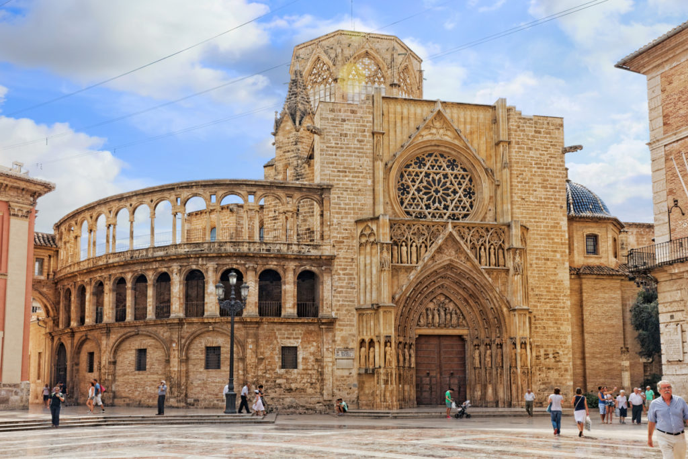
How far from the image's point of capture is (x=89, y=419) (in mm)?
25844

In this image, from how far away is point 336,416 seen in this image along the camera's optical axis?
99.7 feet

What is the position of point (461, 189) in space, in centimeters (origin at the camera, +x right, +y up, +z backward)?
(548, 187, -3628)

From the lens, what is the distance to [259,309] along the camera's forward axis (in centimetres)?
3375

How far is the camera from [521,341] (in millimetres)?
33938

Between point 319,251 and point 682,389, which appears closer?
point 682,389

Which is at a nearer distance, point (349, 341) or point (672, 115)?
point (672, 115)

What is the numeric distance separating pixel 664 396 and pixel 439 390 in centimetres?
2381

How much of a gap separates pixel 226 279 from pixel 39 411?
29.9 ft

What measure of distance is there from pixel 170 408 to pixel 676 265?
20128 millimetres

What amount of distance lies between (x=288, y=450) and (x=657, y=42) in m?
18.2

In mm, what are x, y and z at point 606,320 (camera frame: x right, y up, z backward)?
(13136, -4541, -39062)

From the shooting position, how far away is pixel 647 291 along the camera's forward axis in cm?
3897

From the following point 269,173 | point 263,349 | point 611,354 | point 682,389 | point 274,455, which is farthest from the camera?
point 269,173

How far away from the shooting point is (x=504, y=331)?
3438 centimetres

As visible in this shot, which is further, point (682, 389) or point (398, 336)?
point (398, 336)

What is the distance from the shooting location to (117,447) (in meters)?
16.9

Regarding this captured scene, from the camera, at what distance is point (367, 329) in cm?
3309

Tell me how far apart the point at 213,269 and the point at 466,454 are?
65.4 feet

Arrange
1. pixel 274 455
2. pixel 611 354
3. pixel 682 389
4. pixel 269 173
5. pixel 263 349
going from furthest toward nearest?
pixel 269 173, pixel 611 354, pixel 263 349, pixel 682 389, pixel 274 455

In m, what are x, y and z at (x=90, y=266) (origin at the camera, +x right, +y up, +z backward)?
(-11.95, -1.74, -36.75)

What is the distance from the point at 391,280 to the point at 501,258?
533 centimetres

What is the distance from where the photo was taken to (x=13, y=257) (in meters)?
30.6
